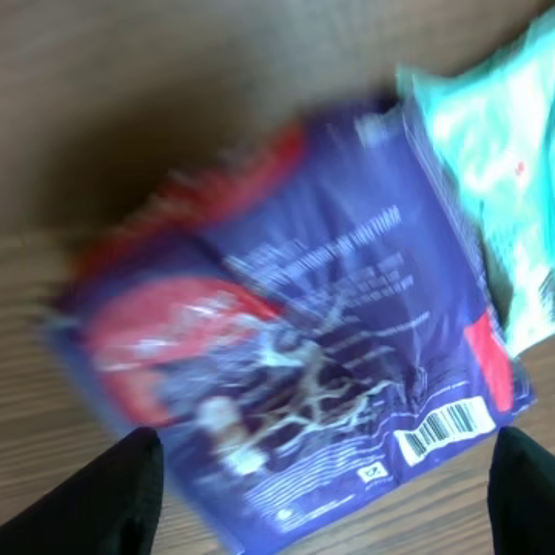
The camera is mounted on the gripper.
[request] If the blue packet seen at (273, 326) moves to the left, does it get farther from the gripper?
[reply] Yes
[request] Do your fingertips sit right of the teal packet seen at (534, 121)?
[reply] No
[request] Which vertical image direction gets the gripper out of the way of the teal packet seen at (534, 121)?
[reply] Down
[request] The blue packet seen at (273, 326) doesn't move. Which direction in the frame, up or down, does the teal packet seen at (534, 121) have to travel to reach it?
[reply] Down
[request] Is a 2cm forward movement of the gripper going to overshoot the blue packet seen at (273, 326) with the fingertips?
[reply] No
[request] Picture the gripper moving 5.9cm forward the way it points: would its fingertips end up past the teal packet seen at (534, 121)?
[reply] No
